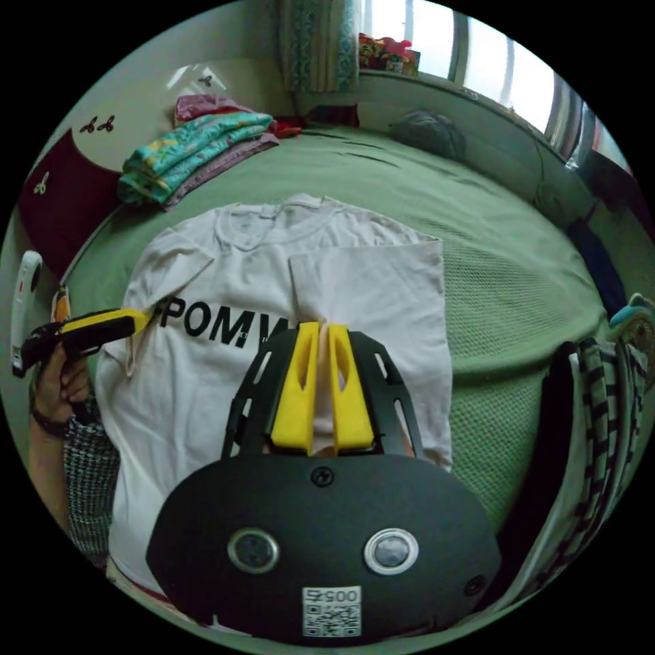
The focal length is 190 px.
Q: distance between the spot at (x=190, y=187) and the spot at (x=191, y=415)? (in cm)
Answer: approximately 57.9 centimeters
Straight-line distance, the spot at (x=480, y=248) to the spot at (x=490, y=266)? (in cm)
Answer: approximately 4.3 centimeters
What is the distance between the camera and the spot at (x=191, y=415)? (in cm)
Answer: approximately 15.3 centimeters
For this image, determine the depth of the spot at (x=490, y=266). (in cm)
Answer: approximately 22.9 centimeters
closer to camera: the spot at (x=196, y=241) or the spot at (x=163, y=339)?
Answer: the spot at (x=163, y=339)
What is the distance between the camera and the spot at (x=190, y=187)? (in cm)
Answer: approximately 35.4 centimeters
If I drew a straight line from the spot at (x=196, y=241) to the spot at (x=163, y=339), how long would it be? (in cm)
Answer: approximately 15.5 centimeters
